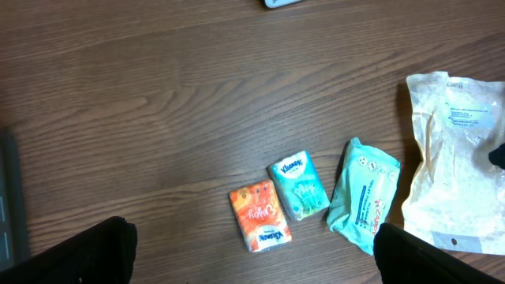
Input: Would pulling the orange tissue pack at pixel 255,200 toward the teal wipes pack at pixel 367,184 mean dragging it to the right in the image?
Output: yes
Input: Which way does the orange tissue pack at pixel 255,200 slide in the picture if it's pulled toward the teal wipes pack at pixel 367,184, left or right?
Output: right
